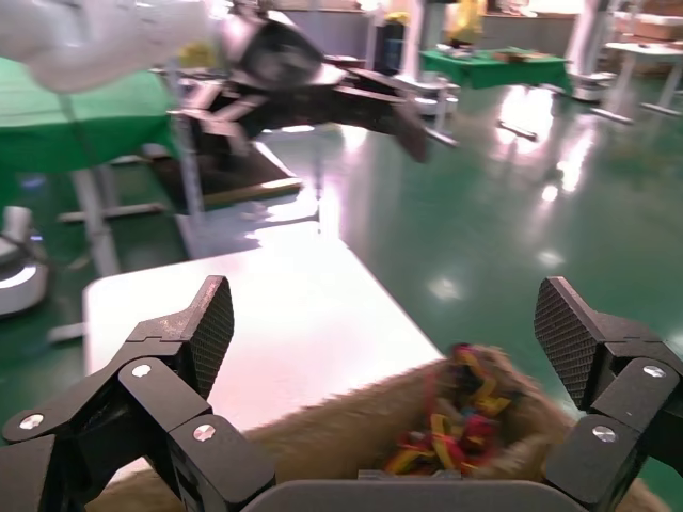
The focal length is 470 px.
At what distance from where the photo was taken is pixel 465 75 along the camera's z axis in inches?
130.74

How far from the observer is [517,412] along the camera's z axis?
1.421ft

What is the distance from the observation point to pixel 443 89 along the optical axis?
3.907 m

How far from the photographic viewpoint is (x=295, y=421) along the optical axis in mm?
396

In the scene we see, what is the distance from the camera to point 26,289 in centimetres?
179.4

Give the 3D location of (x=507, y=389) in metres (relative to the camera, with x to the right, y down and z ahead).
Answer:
(0.159, 0.128, 0.439)

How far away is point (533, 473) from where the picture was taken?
15.88 inches

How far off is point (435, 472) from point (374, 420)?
69mm

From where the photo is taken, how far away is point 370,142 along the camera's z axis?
11.991 ft

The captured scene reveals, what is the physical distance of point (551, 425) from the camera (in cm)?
41.1

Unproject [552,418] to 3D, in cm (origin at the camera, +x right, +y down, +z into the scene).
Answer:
(19.0, 14.7, 41.1)

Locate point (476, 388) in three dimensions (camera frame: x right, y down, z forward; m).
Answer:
(0.128, 0.126, 0.437)

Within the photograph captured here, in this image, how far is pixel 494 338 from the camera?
182.3 cm
